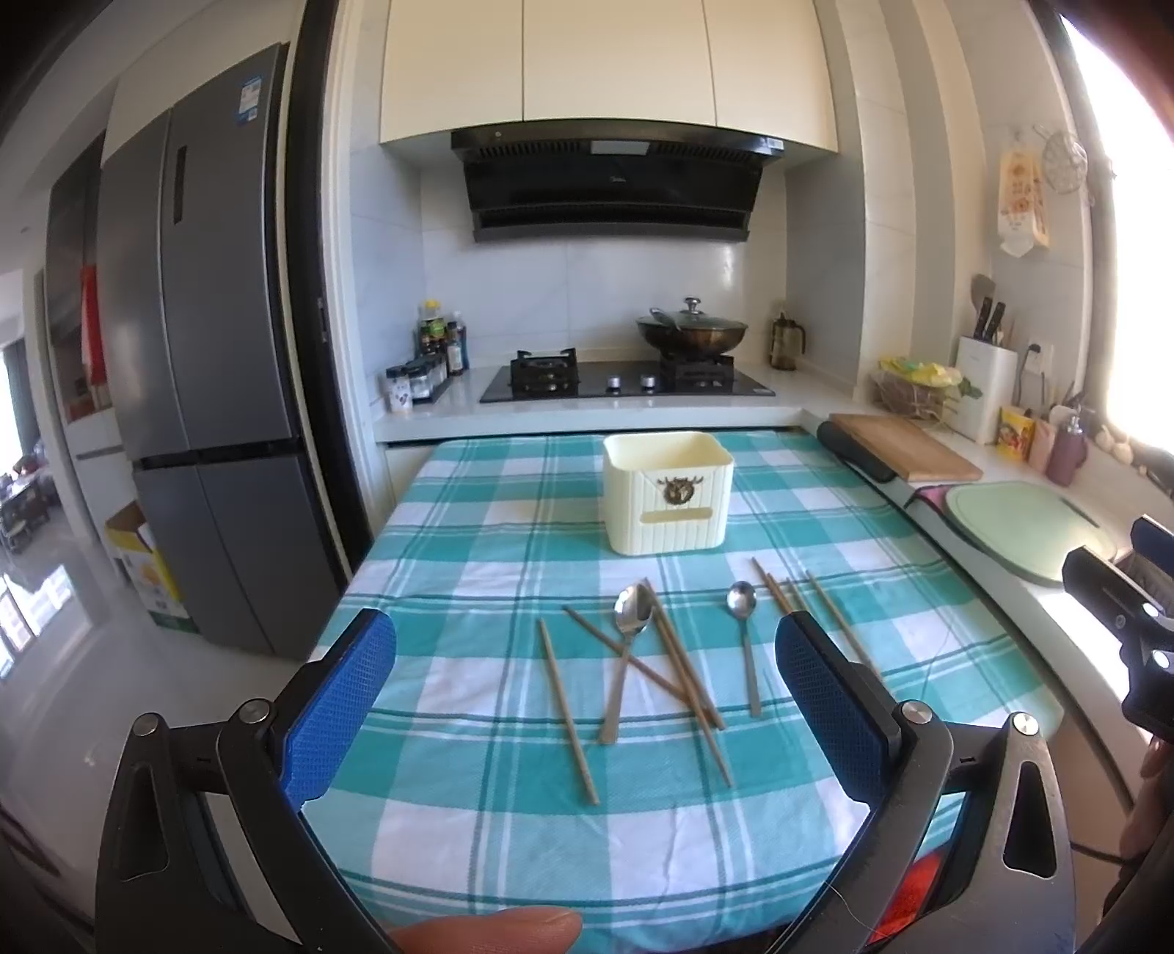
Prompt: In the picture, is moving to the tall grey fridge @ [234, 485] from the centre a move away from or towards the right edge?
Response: away from

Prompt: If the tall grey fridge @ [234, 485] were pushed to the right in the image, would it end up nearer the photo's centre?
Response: yes

